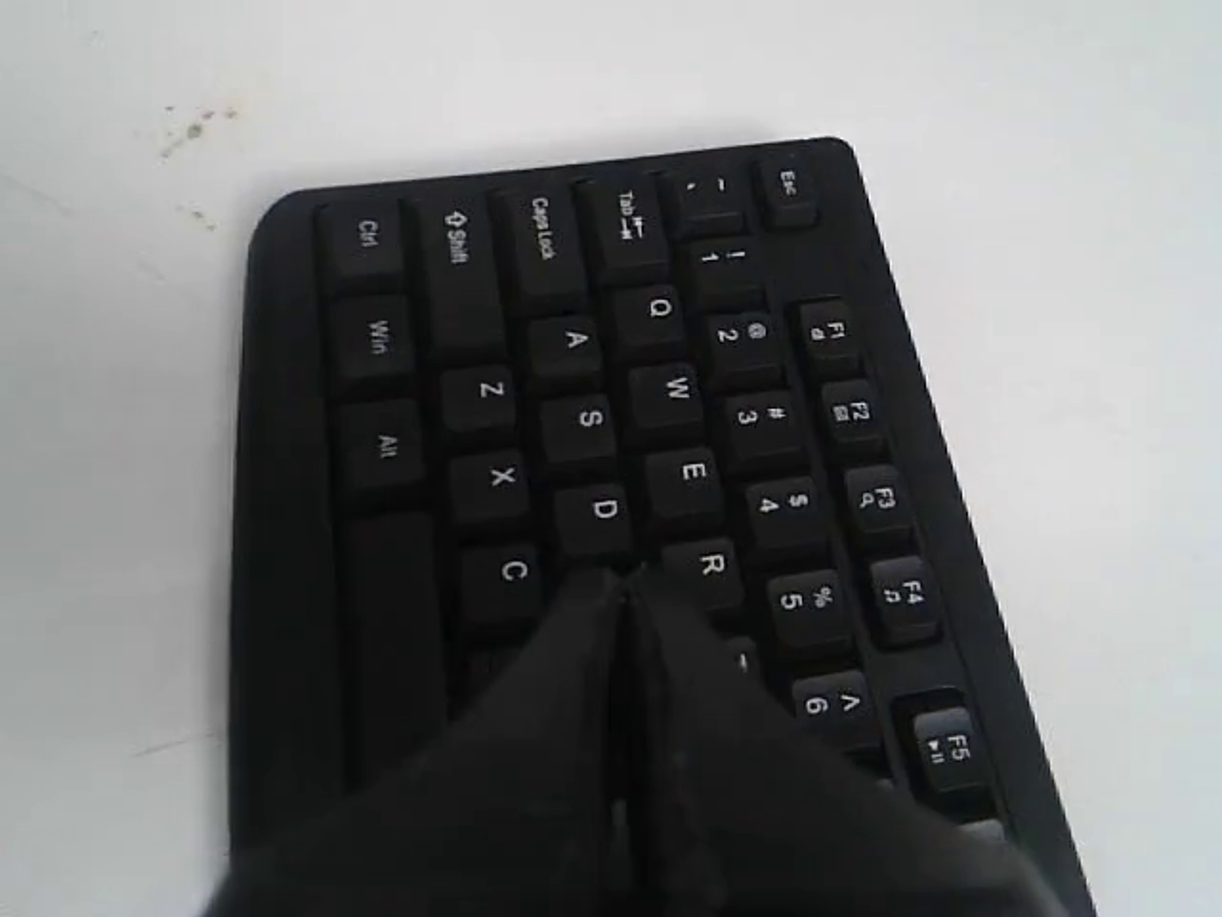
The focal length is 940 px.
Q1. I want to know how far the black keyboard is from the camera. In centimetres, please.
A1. 19.1 centimetres

